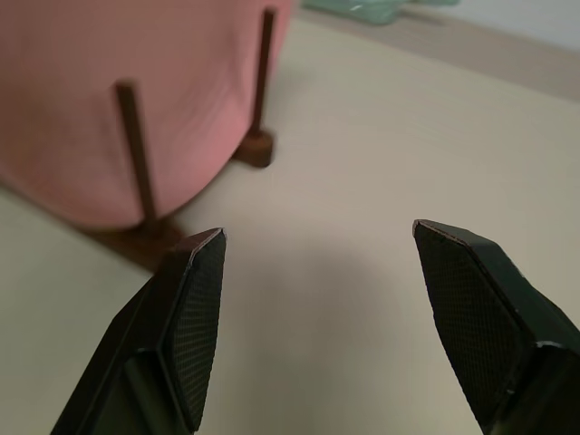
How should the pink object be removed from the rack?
Grip its rim and lift upward.
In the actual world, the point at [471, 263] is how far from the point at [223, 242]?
Around 63 millimeters
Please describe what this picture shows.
Two black gripper fingers extend over a pale surface, with a pink, rounded, plate-like object held upright in a brown rack with thin pegs and part of a pale green object at the top edge.
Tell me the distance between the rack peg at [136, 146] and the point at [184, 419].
Around 95 millimeters
